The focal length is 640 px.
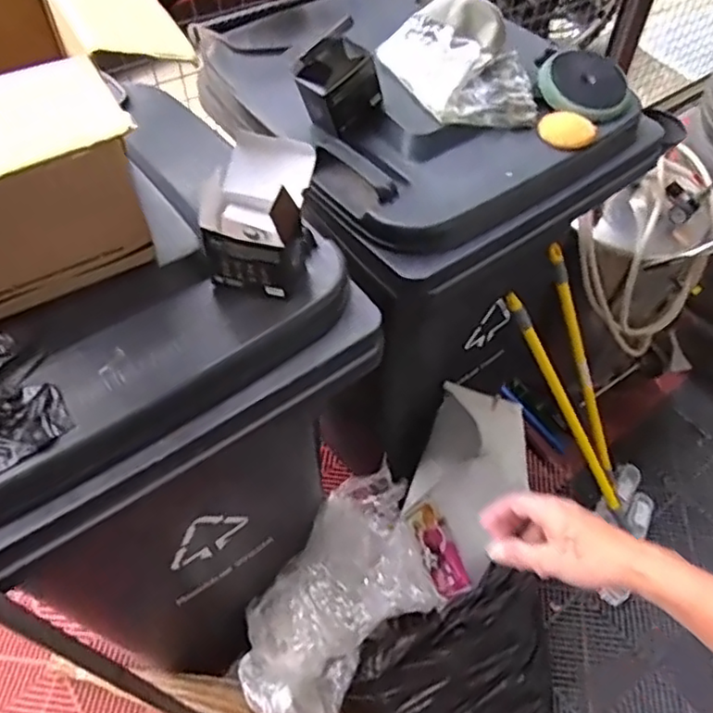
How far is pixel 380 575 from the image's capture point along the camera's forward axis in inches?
42.00

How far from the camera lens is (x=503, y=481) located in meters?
1.218

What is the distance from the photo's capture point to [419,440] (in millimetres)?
1417

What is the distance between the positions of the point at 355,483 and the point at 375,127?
690 millimetres

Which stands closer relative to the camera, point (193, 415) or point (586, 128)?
point (193, 415)

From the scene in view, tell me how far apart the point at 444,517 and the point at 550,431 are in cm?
61.7

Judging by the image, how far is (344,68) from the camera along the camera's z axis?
0.828 metres

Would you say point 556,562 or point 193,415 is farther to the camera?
point 193,415

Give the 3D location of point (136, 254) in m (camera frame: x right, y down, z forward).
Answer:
(-0.238, -0.112, 0.693)

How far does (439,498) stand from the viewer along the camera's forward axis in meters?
1.288

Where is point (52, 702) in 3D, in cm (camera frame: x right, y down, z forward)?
(-65.0, 73.7, 145.1)

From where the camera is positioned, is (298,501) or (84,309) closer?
(84,309)

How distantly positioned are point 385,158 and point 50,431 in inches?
21.59

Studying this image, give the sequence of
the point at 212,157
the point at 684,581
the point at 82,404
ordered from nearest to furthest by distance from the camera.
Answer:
the point at 684,581 → the point at 82,404 → the point at 212,157

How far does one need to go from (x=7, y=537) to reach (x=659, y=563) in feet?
1.836

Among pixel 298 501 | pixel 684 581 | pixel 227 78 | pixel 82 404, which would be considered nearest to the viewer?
pixel 684 581

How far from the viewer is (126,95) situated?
0.958 metres

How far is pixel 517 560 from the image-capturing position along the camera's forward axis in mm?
582

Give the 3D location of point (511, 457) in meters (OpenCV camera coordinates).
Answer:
(0.301, 0.194, 1.240)

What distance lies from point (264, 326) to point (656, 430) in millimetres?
1399

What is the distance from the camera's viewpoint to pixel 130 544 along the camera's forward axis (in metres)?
1.078

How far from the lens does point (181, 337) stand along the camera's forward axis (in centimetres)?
69.1

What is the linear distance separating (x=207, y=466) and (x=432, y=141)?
638 millimetres
